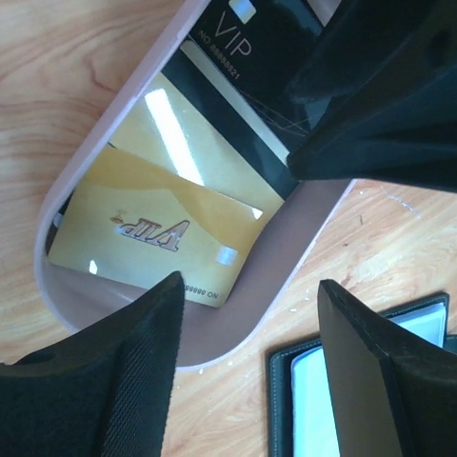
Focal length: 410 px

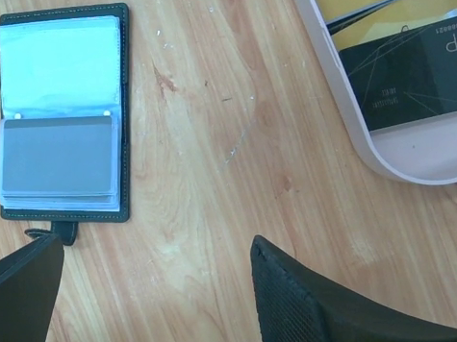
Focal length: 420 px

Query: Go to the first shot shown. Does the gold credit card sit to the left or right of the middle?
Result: Left
